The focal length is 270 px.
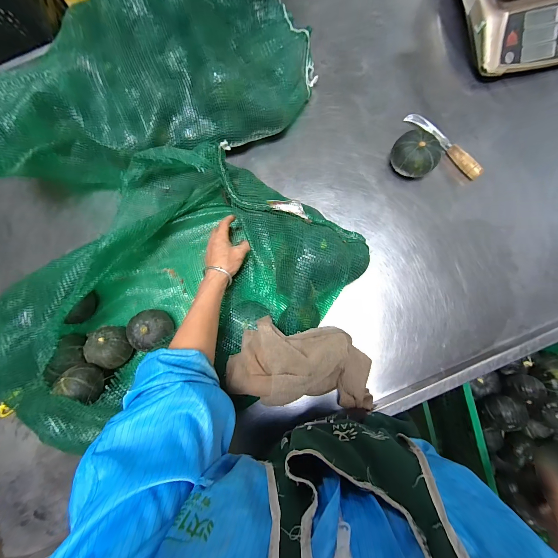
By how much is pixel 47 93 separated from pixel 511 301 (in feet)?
3.028

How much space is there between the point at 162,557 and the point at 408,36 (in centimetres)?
99.1

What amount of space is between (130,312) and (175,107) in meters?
0.435

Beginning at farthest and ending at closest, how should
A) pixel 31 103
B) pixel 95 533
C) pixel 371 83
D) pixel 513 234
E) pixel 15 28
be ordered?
pixel 15 28 → pixel 371 83 → pixel 513 234 → pixel 31 103 → pixel 95 533

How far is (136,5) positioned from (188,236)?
434 millimetres

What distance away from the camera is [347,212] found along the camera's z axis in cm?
58.3

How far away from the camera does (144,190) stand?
52.4cm

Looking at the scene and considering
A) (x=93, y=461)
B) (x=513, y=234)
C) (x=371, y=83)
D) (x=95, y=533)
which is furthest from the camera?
(x=371, y=83)

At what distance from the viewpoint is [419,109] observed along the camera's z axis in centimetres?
60.0

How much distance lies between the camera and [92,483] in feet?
0.734

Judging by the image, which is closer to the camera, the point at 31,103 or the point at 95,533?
the point at 95,533

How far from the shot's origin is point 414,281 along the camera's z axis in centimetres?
55.2

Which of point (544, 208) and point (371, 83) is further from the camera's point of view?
point (371, 83)

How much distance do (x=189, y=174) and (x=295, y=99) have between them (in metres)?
0.279

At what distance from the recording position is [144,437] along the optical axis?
0.250 metres

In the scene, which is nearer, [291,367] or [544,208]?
[291,367]

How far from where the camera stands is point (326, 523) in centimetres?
20.6

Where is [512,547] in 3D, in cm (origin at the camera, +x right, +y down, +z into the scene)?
(16.8, 19.3, 19.1)

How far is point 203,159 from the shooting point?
0.457 m

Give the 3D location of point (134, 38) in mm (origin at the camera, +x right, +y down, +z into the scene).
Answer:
(-275, -458, 506)

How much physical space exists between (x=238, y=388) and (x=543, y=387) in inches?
30.29

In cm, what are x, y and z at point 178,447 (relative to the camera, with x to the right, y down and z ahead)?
(-9.3, 15.7, 24.8)

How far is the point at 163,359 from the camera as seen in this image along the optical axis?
0.323 m
